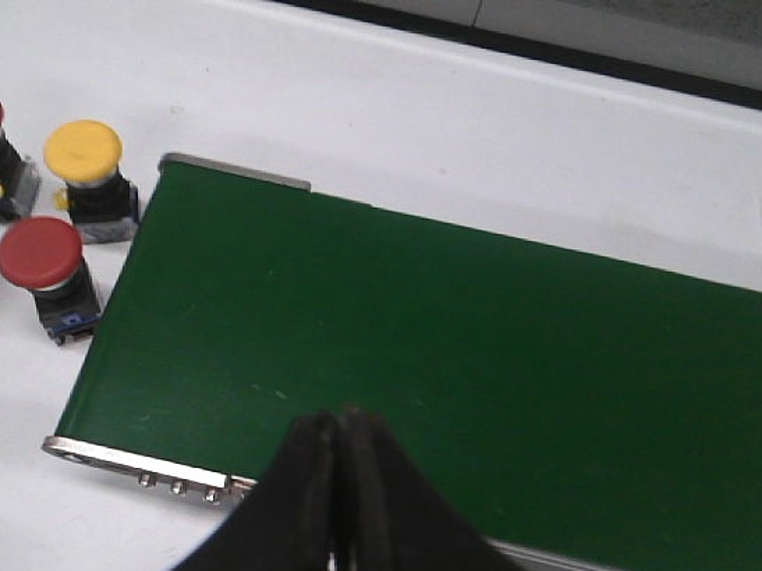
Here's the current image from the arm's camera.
Should the operator aim the camera further left or right to push the yellow button at 81,152 out of the frame sooner?
A) right B) left
A
Looking from the bottom of the picture upward, is the yellow button at 81,152 seen later than the red button at 38,254?
A) yes B) no
A
